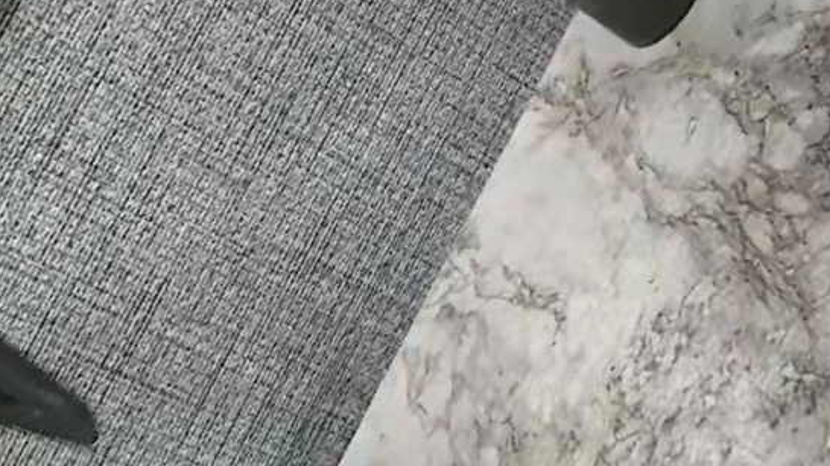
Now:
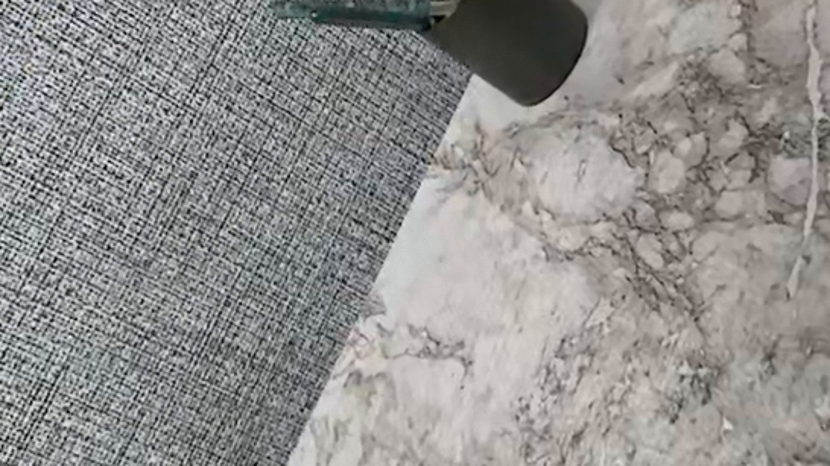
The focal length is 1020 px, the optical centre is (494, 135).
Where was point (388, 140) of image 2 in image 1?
[490, 64]
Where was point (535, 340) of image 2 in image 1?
[632, 308]
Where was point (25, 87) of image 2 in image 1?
[127, 4]
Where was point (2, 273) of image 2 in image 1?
[107, 188]
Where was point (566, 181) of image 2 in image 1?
[673, 138]
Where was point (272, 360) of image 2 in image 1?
[367, 281]
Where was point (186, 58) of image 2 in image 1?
out of view
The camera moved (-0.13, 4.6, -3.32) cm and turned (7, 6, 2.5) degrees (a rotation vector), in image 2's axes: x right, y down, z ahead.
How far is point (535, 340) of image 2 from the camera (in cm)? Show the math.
Same point in image 1: (632, 308)
Lens distortion: small, but non-square pixels can throw off triangulation
Estimated depth ≈ 60.8 cm
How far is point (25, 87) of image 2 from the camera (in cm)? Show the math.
Same point in image 1: (127, 4)
Lens distortion: small, but non-square pixels can throw off triangulation
Estimated depth ≈ 74.6 cm
